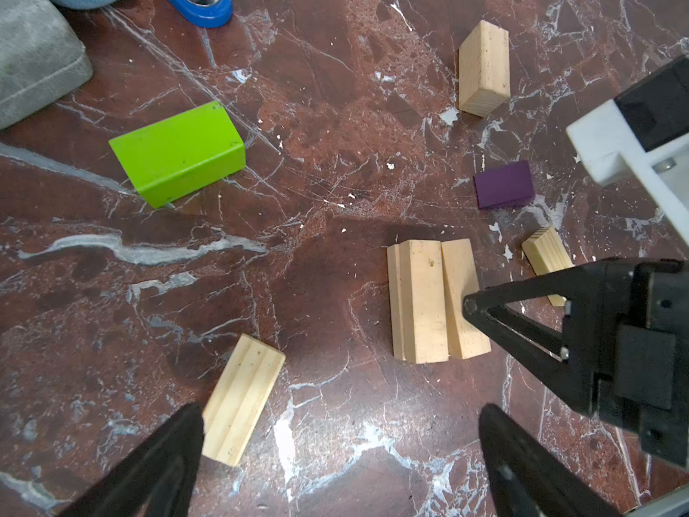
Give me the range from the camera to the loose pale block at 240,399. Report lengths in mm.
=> 164 millimetres
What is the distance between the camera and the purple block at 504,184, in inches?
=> 9.6 inches
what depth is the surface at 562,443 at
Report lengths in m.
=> 0.247 metres
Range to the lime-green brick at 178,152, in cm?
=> 15.7 centimetres
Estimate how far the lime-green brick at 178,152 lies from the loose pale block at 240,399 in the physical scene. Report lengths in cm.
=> 13.3 centimetres
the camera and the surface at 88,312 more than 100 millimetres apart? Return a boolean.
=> true
